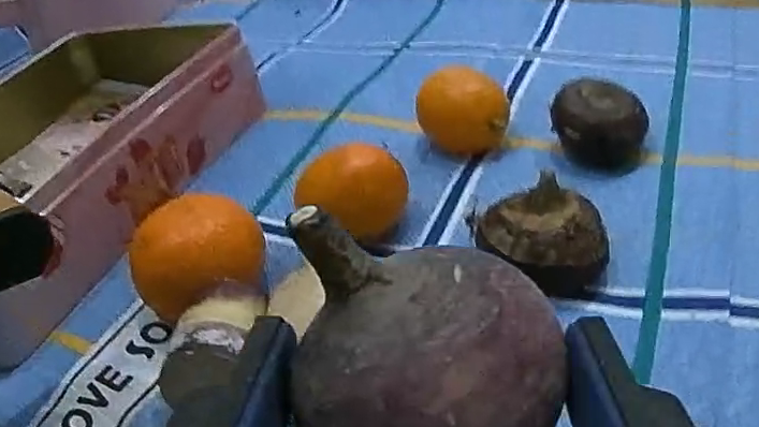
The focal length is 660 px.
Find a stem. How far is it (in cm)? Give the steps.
Pixel: (334, 256)
Edge pixels: (310, 207), (359, 291)
Size in pixels = sqrt((359 - 310)**2 + (291 - 207)**2) = 97 px
True size ~ 1.6 cm
Distance = focal length * true size / size in pixels = 660 * 1.6 / 97 = 10.9 cm
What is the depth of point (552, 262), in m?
0.191
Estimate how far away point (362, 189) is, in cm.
22.2
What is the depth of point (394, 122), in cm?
30.0
